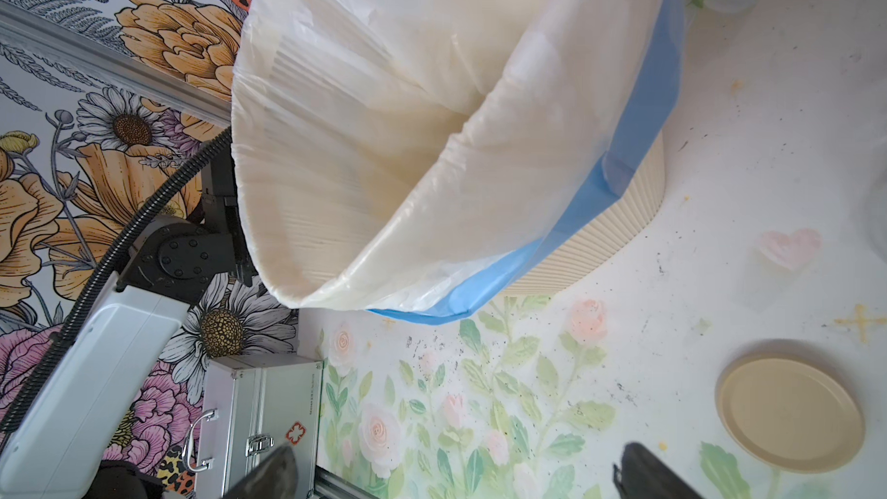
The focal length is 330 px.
### What direction, left or right, puts the gripper in line with the tan lid @ x=788, y=413?
right

### What is the depth gap between the gripper fingertips and the tan lid @ x=788, y=413, along the approach direction only, in mm?
roughly 123 mm

